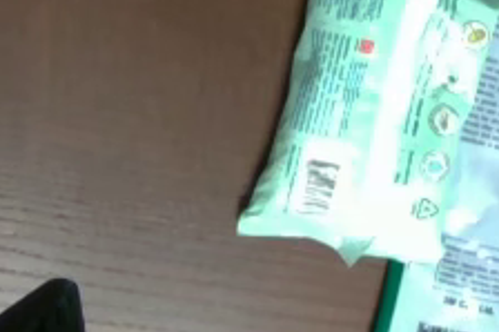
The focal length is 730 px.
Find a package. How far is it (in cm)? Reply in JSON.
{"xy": [395, 43], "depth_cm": 27.8}
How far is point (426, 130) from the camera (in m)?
0.289
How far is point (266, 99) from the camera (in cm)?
29.9
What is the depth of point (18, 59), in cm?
27.6
